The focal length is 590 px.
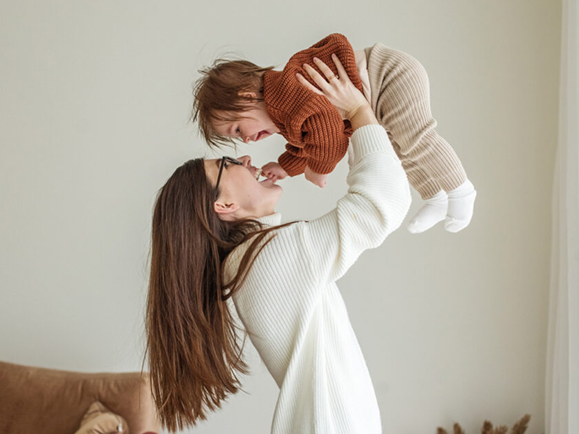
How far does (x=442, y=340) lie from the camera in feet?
8.83

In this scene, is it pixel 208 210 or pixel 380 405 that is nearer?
pixel 208 210

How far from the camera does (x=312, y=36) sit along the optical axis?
266 centimetres

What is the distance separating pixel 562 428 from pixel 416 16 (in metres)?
1.76

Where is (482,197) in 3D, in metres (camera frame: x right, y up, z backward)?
(0.86, 0.09, -2.65)

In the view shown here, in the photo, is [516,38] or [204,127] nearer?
[204,127]

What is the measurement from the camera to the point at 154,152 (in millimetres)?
2716

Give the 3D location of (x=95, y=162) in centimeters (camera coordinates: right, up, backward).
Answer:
(-90, 25, -274)

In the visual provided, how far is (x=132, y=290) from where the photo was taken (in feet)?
9.04

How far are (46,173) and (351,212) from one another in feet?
6.63

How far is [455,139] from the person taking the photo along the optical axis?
263cm

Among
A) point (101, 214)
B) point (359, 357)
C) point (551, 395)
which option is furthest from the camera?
point (101, 214)

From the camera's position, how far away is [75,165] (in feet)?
9.00

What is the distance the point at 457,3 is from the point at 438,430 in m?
1.90

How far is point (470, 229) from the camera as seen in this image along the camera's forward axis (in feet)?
8.71

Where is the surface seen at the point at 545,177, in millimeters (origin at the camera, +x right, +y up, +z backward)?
(1128, 174, -2638)

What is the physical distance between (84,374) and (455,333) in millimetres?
1633

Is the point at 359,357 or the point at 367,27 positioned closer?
the point at 359,357

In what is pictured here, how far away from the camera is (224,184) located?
1.38 metres

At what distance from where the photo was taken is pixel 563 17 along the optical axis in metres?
2.24

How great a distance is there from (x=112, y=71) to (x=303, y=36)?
896 millimetres

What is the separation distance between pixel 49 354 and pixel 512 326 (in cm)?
214

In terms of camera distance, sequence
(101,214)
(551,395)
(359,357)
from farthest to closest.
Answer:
(101,214), (551,395), (359,357)
